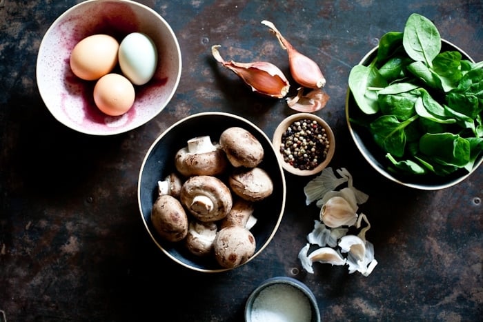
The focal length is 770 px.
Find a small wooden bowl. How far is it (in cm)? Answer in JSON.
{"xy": [283, 129], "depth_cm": 85.8}
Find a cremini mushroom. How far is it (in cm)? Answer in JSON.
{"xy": [206, 198], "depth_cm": 78.3}
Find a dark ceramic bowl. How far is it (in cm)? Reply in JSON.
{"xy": [166, 165], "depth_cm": 83.3}
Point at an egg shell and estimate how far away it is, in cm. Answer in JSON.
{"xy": [138, 58], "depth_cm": 80.8}
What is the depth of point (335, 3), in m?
0.876
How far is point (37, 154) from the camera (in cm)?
88.3
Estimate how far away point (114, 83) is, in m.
0.803
